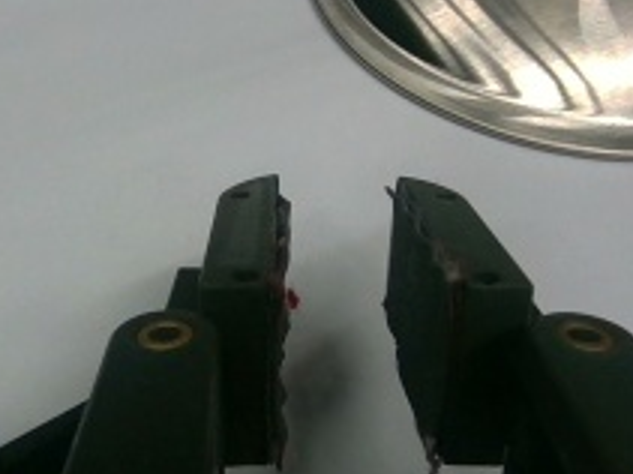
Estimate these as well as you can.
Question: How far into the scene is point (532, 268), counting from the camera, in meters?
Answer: I'd estimate 0.132 meters.

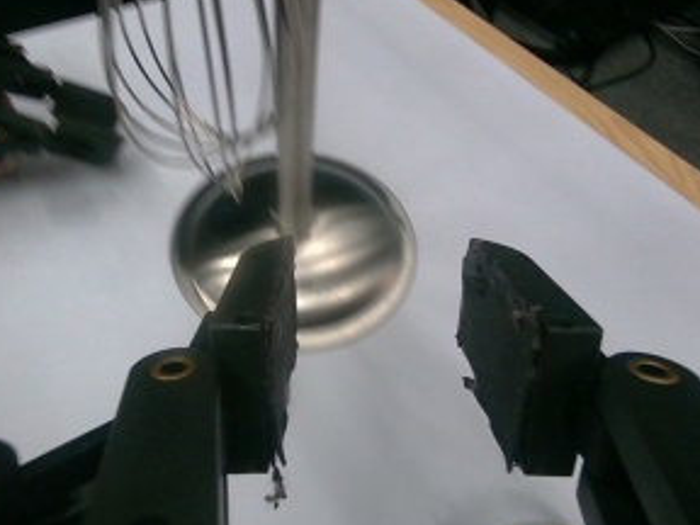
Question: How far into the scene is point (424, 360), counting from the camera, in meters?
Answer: I'd estimate 0.287 meters.

